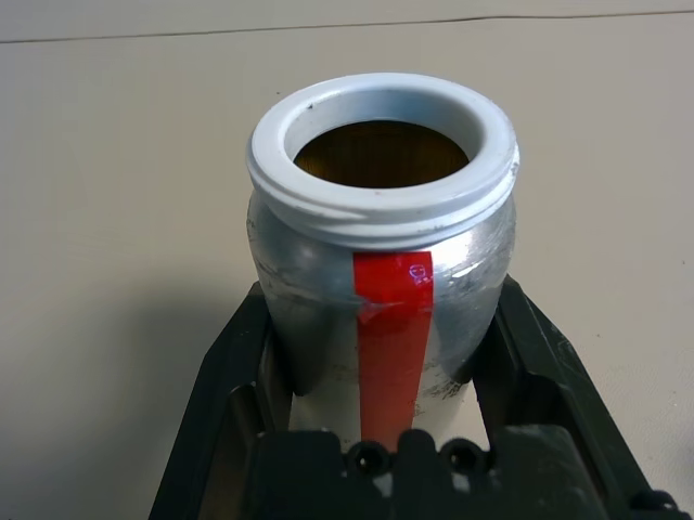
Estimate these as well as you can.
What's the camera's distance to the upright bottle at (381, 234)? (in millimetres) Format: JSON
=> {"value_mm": 64}
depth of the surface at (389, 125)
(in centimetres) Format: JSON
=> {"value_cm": 9.0}
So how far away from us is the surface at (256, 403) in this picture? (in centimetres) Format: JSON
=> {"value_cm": 7.8}
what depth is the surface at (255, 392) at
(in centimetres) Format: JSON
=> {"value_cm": 7.7}
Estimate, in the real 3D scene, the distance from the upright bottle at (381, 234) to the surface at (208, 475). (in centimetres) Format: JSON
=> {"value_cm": 4.4}
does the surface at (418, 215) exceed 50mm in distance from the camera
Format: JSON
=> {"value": true}
